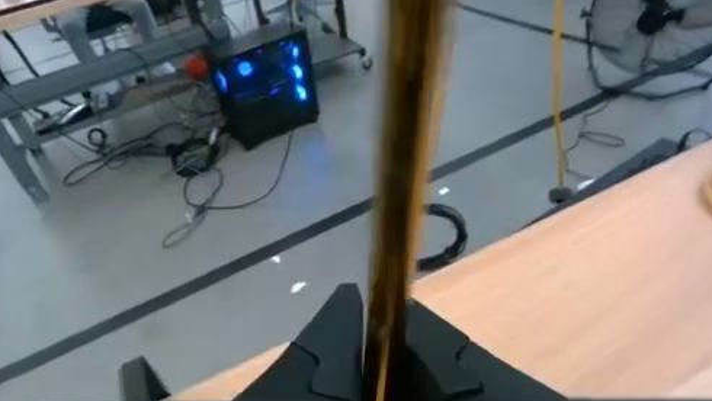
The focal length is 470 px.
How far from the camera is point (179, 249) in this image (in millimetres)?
1841

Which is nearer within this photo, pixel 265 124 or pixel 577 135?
pixel 577 135

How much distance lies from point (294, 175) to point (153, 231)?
66.8cm

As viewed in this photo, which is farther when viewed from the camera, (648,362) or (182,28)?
(182,28)

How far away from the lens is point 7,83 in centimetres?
215.8

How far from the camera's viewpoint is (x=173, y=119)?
2.70m

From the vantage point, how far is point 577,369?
0.20m

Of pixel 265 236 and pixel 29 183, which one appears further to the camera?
pixel 29 183

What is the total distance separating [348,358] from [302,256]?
5.525 feet

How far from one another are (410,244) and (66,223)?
241.0 cm

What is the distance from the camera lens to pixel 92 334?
1.53m

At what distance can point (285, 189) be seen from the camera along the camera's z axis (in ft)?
6.84

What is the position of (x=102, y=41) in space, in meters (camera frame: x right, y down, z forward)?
(-1.749, -1.098, 3.126)

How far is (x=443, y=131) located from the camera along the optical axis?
2313mm

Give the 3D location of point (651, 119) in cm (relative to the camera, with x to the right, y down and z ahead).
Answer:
(129.7, -35.3, 219.1)

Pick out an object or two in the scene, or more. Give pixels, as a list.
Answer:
- gold stem (407, 169)

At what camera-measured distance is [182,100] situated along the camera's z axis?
8.658ft

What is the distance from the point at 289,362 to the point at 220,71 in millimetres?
2297
